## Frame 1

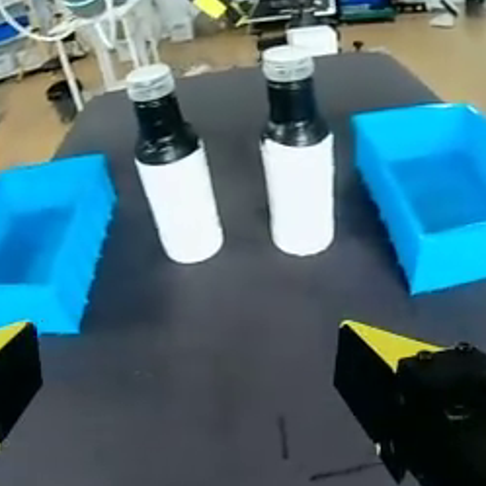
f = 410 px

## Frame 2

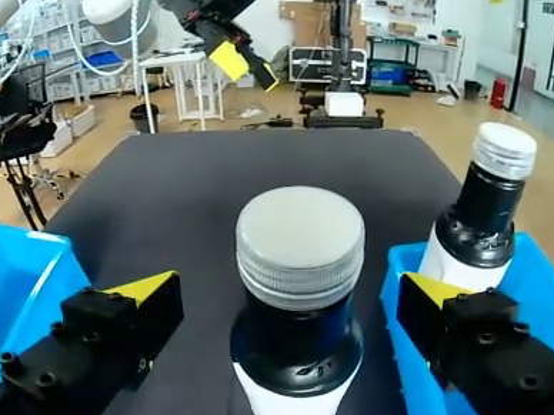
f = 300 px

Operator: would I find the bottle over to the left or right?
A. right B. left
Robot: A. right
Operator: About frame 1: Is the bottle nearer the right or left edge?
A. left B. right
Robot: A. left
